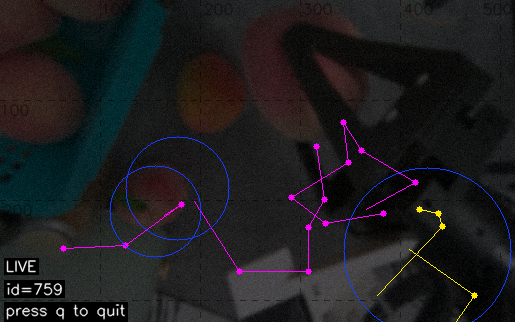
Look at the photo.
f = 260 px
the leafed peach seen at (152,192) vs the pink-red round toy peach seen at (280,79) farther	The leafed peach.
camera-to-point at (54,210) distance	0.268 m.
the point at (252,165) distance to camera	0.387 m.
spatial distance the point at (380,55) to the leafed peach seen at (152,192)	0.283 m.
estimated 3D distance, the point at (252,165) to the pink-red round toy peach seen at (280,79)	0.262 m.
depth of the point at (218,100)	0.261 m.
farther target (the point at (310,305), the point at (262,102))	The point at (262,102).
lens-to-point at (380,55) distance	0.106 m.
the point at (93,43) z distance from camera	0.289 m.
